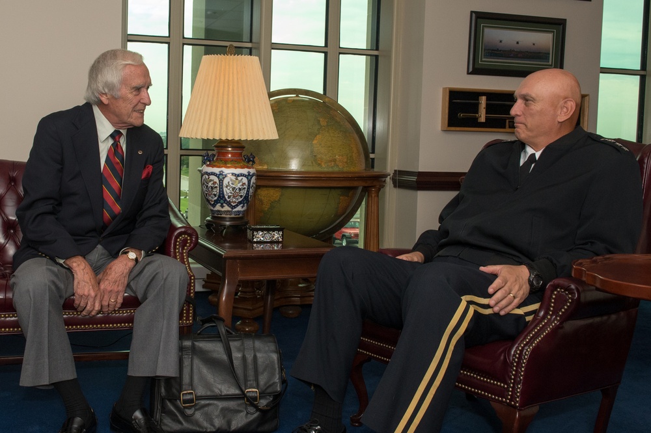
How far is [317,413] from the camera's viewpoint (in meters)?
2.44

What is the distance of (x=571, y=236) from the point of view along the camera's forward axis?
2.52m

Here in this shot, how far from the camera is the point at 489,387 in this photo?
2.21 metres

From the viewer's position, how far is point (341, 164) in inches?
176

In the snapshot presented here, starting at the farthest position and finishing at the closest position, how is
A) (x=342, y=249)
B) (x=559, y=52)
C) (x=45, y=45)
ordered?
(x=559, y=52) > (x=45, y=45) > (x=342, y=249)

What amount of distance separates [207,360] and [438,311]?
978mm

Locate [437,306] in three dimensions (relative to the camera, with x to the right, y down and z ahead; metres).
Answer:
(0.35, 0.28, 2.13)

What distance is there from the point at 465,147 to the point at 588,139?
96.9 inches

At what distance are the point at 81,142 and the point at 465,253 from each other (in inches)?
64.8

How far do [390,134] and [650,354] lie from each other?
8.14ft

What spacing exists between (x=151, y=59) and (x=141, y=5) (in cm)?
39

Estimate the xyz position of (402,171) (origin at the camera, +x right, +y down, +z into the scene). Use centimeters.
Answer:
(60, -35, 531)

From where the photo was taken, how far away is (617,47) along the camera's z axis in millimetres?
6184

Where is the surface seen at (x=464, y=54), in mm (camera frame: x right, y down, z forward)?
(1037, -1207, 5059)

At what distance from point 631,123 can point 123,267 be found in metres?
5.20

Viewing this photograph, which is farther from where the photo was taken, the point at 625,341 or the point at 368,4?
the point at 368,4

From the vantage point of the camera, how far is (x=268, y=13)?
506 cm

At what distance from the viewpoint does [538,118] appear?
2725 mm

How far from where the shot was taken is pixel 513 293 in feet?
7.51

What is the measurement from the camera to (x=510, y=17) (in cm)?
507

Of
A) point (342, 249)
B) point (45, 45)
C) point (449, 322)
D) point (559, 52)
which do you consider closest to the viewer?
point (449, 322)

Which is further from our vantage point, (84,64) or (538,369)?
(84,64)

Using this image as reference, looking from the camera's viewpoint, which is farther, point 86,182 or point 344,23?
point 344,23
